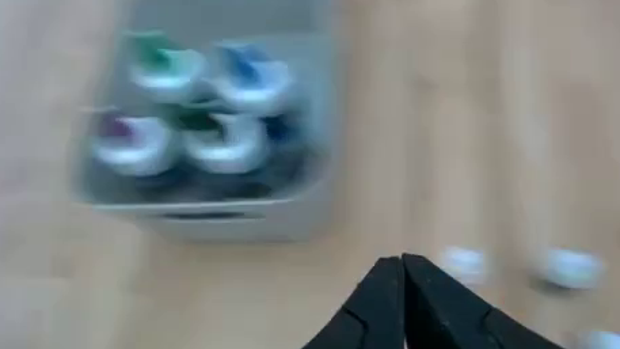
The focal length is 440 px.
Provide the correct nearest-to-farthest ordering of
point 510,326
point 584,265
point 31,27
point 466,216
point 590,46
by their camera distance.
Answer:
point 510,326
point 584,265
point 466,216
point 590,46
point 31,27

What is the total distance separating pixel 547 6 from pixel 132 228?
0.350 metres

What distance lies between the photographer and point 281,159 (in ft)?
0.771

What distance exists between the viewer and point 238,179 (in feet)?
0.749

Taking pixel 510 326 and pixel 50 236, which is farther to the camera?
pixel 50 236

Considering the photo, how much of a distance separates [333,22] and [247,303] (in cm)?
22.9

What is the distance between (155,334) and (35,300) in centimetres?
9.1

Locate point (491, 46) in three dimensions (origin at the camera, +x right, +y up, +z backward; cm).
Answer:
(13.7, 9.6, -32.1)

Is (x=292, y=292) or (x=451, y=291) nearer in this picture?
(x=451, y=291)

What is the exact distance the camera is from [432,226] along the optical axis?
0.270 meters

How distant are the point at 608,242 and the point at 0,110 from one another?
46.6 cm

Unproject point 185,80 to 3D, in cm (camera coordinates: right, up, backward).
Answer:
(-6.3, 4.8, -23.4)

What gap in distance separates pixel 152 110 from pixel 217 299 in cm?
12.2

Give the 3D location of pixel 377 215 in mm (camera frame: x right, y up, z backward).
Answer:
(44, -26, -281)

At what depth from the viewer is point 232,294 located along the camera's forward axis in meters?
0.279

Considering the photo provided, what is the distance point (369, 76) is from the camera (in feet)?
1.088

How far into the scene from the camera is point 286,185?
0.749 ft

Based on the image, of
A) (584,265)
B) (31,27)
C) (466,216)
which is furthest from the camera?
(31,27)

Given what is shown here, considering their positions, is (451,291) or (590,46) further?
(590,46)

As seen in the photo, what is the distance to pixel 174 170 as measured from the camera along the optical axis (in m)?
0.238

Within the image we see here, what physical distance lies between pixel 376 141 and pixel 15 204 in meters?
0.270

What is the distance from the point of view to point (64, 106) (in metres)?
0.379

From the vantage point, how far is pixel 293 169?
23.4 cm
